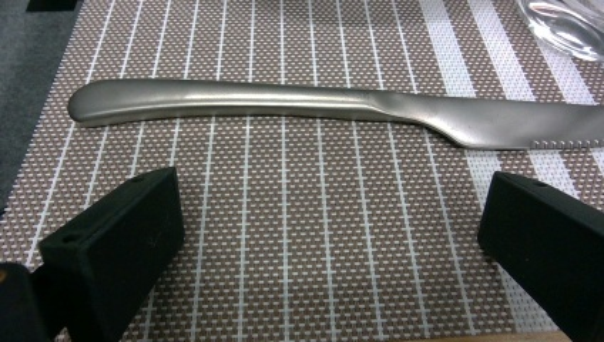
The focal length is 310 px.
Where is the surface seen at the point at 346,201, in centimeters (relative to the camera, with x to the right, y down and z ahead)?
(1.4, 1.0, 10.0)

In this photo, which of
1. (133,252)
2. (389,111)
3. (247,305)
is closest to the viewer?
(133,252)

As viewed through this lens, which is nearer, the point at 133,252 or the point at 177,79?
the point at 133,252

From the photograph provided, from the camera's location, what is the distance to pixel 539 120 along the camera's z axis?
4.29 inches

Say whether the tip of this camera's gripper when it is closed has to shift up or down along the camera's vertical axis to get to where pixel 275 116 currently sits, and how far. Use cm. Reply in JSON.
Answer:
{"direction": "up", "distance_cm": 2.8}

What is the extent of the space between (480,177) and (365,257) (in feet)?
0.16

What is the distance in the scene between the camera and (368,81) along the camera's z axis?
12.1 cm

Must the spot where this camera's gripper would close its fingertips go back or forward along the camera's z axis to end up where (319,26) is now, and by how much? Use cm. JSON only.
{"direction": "forward", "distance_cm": 2.0}

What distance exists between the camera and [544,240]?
0.221ft

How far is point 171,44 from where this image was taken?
128 millimetres

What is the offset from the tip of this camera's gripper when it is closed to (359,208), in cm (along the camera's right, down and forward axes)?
(0.9, 0.5, -1.4)

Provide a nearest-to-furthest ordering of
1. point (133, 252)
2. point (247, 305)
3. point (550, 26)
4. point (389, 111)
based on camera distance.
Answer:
1. point (133, 252)
2. point (247, 305)
3. point (389, 111)
4. point (550, 26)

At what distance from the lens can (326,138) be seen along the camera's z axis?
110 millimetres

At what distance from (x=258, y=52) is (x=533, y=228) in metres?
0.11

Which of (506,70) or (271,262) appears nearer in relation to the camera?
(271,262)

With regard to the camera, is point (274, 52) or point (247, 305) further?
point (274, 52)

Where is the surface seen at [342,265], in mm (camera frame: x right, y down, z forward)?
(12, 28, 92)

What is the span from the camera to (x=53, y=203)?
99 millimetres

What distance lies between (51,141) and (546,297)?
15.4cm

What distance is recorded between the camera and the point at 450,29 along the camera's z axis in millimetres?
134

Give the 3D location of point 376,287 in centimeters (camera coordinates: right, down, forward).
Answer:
(2.2, 3.4, 8.9)

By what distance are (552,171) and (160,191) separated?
12.4 cm

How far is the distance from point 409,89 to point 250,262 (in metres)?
0.09

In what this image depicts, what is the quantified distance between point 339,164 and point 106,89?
8.7 centimetres

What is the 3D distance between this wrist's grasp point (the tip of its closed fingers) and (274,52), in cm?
6.2

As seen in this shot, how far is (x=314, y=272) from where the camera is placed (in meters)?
0.09

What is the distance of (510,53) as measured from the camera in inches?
5.04
